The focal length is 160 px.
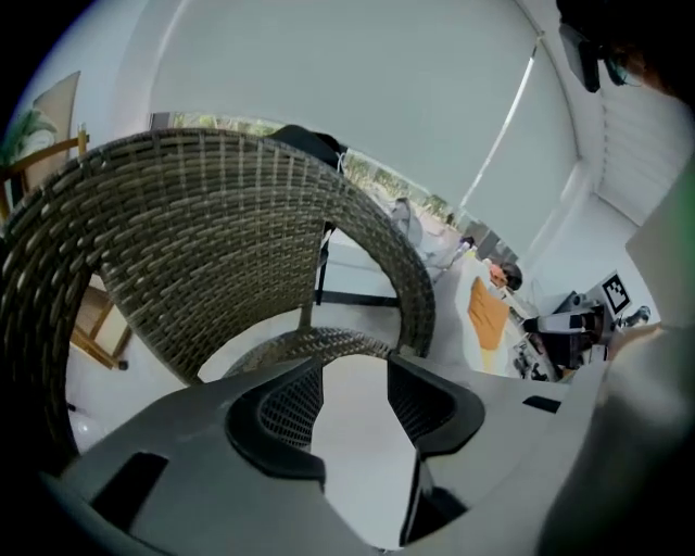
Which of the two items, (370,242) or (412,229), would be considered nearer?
(370,242)

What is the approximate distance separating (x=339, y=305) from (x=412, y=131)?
0.937 metres

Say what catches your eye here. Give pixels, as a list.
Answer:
- white cushion (353,436)

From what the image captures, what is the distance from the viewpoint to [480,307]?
2.377 ft

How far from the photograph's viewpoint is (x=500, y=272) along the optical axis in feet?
4.231

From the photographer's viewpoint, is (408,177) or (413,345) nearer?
(413,345)

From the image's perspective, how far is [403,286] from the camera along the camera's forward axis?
31.3cm

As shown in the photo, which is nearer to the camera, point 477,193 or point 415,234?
point 415,234

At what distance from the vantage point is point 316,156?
1.123ft

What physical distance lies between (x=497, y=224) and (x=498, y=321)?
33.05 inches

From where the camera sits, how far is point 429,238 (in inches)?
27.57

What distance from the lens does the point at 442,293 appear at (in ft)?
2.440

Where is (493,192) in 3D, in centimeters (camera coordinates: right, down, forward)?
(101.1, -59.9, 85.2)

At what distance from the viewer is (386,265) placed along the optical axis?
305 millimetres

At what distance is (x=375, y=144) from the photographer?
1.928 ft

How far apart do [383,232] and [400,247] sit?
0.042 metres

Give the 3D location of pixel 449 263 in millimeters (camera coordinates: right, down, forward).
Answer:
(569, -85, 849)

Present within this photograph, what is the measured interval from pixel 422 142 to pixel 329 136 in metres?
0.521
